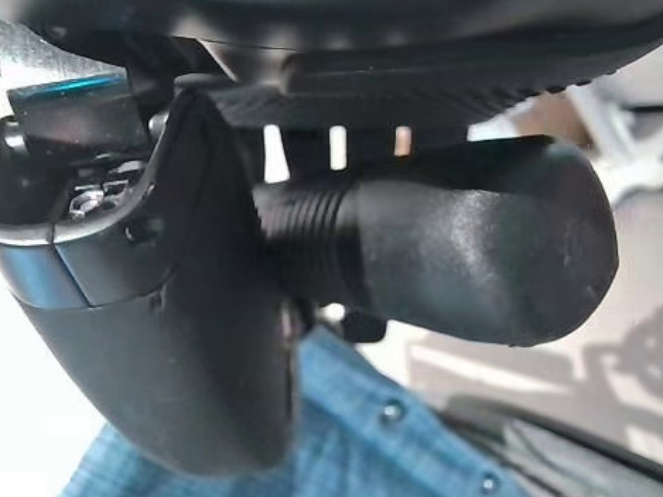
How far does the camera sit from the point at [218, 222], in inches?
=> about 2.6 inches
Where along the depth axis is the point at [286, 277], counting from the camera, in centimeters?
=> about 9.4 centimeters
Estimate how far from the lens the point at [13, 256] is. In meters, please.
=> about 0.053 meters
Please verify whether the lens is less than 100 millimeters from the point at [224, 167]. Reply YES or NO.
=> YES
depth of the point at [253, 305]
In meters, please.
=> about 0.077 meters
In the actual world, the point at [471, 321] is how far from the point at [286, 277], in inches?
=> about 1.5 inches
